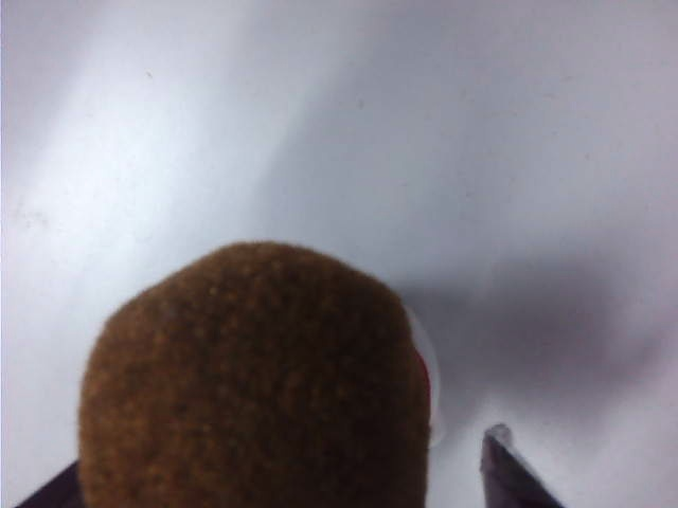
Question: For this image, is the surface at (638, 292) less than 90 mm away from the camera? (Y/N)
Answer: N

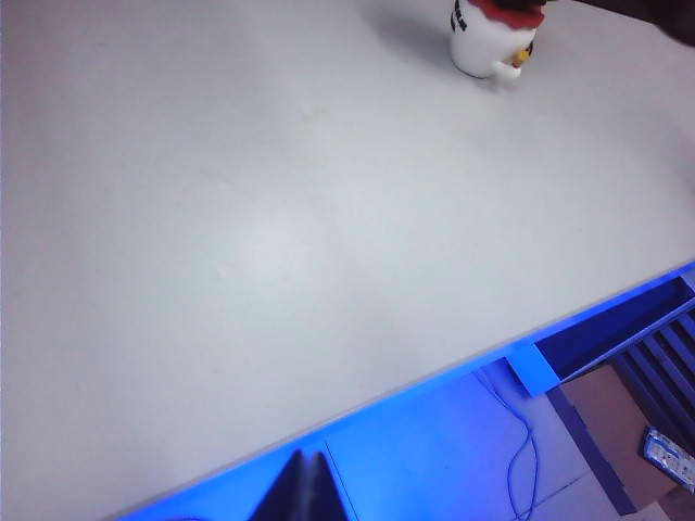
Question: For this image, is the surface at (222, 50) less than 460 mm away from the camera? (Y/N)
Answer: Y

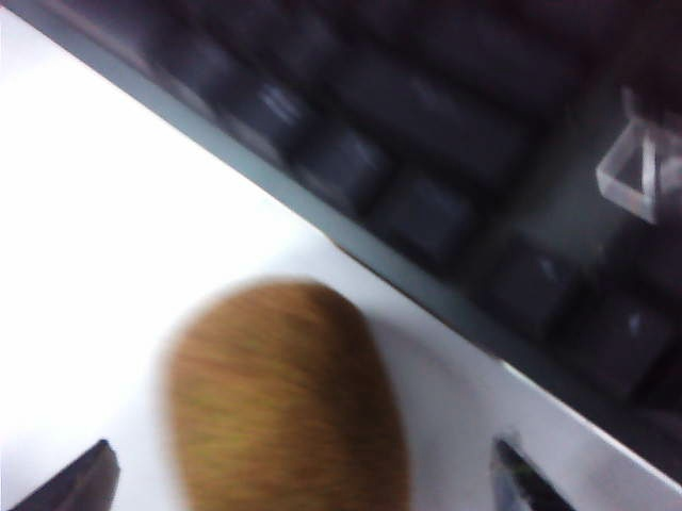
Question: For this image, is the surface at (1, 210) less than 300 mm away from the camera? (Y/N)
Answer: Y

